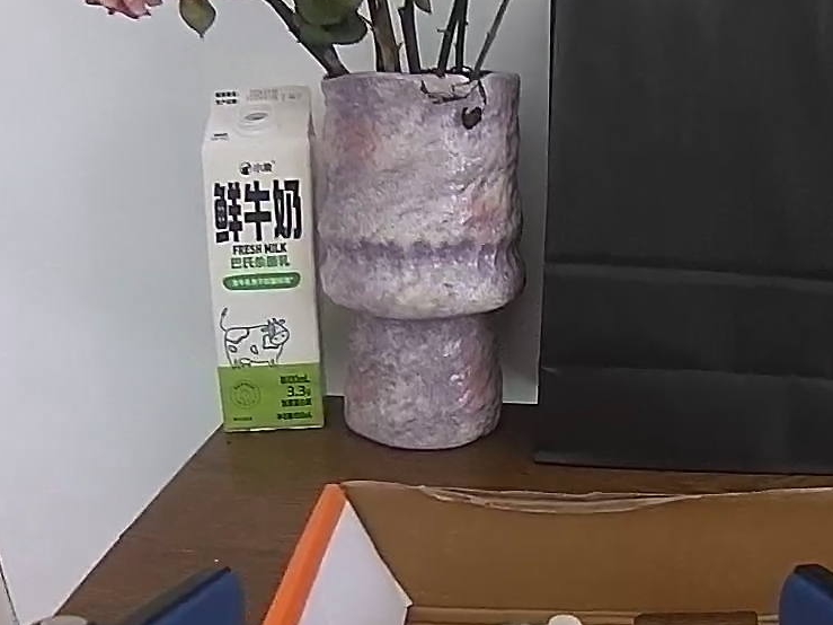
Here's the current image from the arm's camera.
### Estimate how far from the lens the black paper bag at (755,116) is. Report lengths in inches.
18.9 in

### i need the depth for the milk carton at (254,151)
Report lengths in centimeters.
52.1 cm

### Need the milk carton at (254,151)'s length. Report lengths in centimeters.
23.6 cm

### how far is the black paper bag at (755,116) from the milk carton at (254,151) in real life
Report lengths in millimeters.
319 mm

